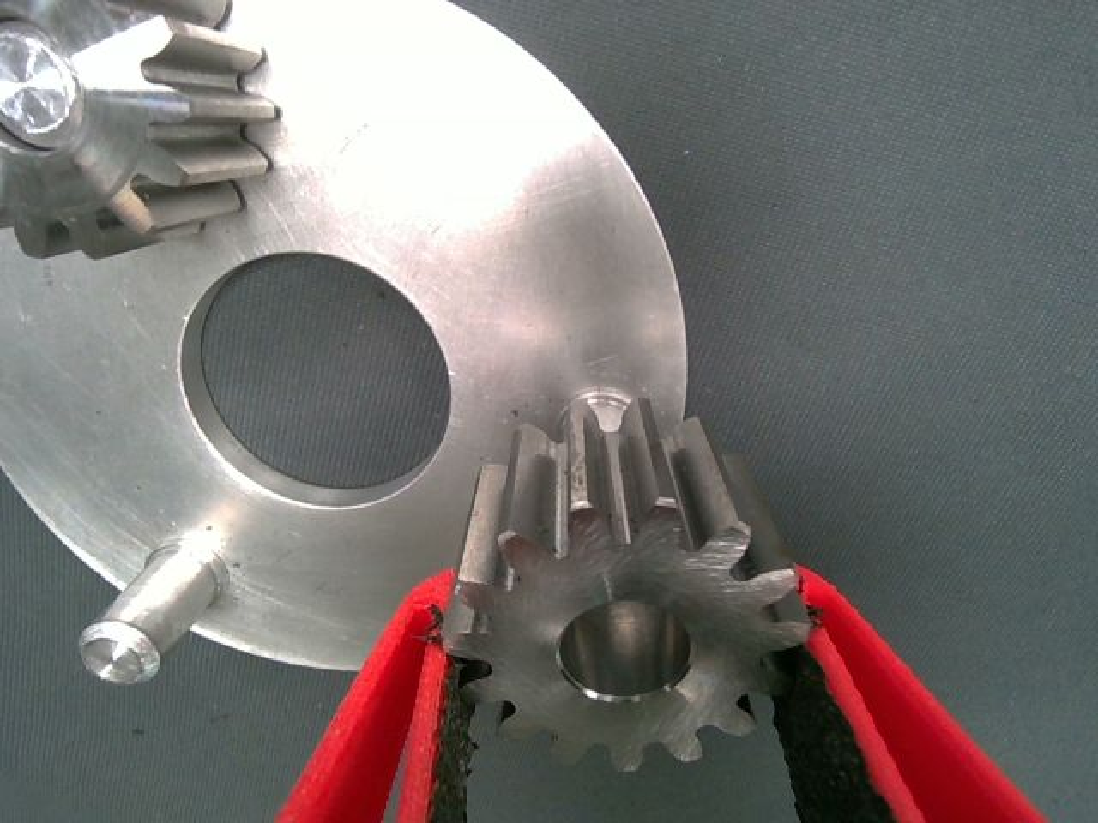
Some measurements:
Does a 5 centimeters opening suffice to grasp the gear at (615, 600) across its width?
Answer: Yes.
